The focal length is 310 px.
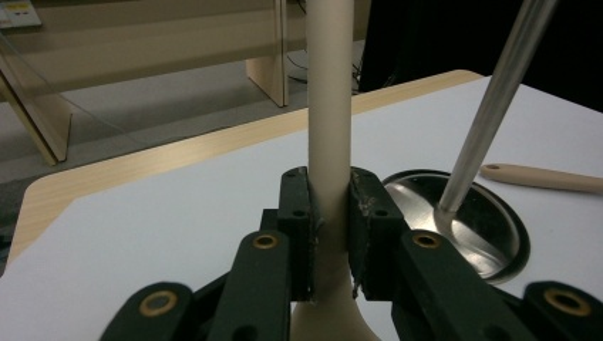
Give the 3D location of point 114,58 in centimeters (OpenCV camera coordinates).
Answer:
(-83.4, -50.1, 136.9)

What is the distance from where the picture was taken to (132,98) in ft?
6.65

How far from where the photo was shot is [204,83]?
2.23m

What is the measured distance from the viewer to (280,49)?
66.17 inches

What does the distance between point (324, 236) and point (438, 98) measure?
51.9 centimetres

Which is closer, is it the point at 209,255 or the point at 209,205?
the point at 209,255

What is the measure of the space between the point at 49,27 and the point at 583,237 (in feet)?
5.52

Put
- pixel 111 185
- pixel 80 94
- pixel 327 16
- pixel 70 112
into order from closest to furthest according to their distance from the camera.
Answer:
pixel 327 16 < pixel 111 185 < pixel 70 112 < pixel 80 94

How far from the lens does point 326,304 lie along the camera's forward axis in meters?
0.10

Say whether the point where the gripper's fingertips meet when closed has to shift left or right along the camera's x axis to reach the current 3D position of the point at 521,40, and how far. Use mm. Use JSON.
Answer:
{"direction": "right", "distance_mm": 128}

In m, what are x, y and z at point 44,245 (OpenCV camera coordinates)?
(-0.240, 0.069, 0.286)

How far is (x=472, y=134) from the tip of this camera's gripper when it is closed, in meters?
0.18

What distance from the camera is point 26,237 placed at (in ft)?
1.01

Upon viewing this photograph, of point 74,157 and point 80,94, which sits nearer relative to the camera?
point 74,157

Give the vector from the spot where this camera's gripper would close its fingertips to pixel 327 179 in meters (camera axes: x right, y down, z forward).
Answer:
(-0.001, -0.005, -0.019)

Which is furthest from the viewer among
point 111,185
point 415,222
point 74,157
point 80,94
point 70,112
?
point 80,94

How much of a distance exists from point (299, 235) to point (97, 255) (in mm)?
274

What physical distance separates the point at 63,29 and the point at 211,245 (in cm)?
143.5

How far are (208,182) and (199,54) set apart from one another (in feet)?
4.47

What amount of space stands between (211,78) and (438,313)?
2.45 metres

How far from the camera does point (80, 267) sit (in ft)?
0.86

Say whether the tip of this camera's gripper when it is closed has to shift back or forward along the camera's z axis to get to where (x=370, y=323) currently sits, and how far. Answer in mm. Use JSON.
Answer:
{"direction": "forward", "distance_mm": 117}

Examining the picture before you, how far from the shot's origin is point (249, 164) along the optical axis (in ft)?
1.26

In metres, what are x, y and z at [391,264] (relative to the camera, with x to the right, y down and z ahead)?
(0.023, 0.024, 0.079)

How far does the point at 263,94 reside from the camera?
2.09 m

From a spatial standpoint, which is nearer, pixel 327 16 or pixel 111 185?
pixel 327 16

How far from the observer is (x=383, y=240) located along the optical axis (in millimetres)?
78
